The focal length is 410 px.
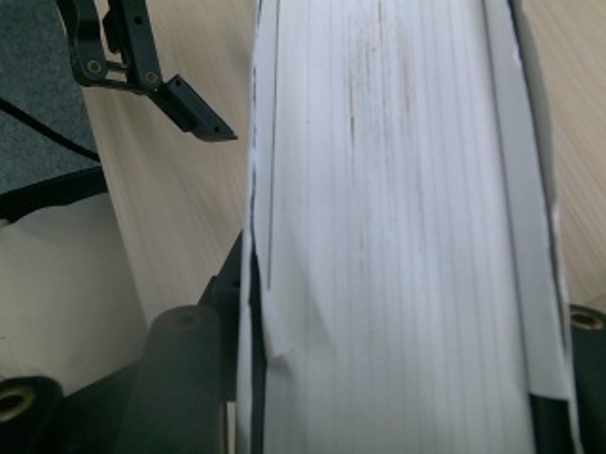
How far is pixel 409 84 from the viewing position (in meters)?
0.07

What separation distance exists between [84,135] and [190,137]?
36.58 inches

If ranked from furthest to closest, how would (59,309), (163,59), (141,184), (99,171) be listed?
(99,171) > (59,309) > (163,59) > (141,184)

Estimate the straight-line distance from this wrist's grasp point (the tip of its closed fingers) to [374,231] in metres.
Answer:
0.04

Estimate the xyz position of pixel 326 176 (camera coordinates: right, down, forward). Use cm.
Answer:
(0.4, -0.9, 7.2)

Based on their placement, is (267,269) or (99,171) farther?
(99,171)

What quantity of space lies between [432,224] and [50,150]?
125.1cm

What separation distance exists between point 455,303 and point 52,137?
52.9cm

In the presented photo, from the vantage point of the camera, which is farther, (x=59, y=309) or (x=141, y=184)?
(x=59, y=309)

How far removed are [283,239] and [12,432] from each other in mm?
45

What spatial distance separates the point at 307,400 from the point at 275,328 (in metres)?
0.01

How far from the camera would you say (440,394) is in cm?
6.4

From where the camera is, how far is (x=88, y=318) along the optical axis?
378 millimetres

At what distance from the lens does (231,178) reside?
11.73 inches

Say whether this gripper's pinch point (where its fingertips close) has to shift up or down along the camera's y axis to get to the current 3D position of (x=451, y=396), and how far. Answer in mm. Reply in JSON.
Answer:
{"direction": "down", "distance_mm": 20}

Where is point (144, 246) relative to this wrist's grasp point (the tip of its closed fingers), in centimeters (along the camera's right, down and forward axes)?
(-12.3, 0.7, 17.8)

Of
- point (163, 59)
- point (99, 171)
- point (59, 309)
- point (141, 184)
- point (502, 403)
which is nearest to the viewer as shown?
point (502, 403)

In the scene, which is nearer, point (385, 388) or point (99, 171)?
point (385, 388)

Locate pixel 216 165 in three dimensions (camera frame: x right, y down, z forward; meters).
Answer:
(-0.062, -0.045, 0.302)

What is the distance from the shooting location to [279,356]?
6.8 cm

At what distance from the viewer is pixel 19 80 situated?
115.9 cm

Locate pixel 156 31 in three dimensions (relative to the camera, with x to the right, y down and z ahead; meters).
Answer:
(-0.120, -0.161, 0.340)

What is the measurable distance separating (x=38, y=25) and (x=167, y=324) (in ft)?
4.80

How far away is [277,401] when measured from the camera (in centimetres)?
6.8

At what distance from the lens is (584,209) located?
271 mm

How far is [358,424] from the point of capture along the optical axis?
0.07m

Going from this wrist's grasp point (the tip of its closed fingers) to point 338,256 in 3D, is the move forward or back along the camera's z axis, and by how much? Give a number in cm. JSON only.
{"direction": "back", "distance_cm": 4.3}
